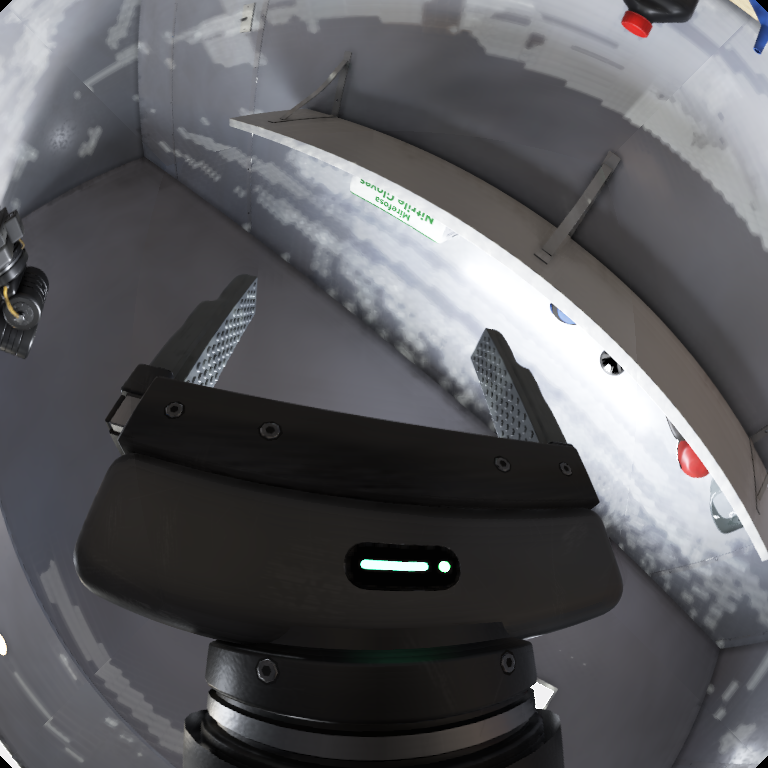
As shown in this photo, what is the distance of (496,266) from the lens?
63.6 centimetres

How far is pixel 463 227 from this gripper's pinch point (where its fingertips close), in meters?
0.322

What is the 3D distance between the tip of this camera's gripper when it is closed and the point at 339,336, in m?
0.868

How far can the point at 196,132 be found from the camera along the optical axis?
3.275ft

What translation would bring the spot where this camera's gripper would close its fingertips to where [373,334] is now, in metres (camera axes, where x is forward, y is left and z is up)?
(0.886, 0.028, 0.129)

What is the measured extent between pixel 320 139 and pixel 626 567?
4.906 feet

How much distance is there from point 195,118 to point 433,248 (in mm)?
1352

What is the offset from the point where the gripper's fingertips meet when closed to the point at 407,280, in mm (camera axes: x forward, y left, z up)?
(678, -68, 244)

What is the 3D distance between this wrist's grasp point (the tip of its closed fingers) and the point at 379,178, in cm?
39.1

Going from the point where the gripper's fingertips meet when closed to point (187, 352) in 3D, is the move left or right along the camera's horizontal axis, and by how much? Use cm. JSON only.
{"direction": "left", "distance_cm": 5.3}

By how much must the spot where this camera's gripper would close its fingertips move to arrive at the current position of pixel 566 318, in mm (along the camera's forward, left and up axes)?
(310, -303, 75)

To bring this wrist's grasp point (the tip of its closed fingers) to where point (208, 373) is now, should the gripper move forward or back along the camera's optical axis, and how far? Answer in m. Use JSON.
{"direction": "back", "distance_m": 0.055}

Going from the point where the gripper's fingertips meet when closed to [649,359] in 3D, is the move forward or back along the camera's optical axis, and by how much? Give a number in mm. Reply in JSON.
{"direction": "forward", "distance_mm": 194}

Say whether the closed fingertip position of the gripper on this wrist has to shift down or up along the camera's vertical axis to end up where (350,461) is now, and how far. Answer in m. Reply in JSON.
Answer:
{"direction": "down", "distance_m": 0.046}

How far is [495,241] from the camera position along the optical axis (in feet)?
1.237

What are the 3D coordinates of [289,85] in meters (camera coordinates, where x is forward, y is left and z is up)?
(0.615, 0.272, 0.858)

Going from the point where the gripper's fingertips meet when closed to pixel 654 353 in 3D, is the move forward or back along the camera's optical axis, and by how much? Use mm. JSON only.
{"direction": "forward", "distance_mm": 209}

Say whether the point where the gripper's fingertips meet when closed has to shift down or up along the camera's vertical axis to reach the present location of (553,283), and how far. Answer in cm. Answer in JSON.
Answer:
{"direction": "up", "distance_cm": 9.7}

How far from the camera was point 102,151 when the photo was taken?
4.006ft

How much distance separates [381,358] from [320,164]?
0.616 metres
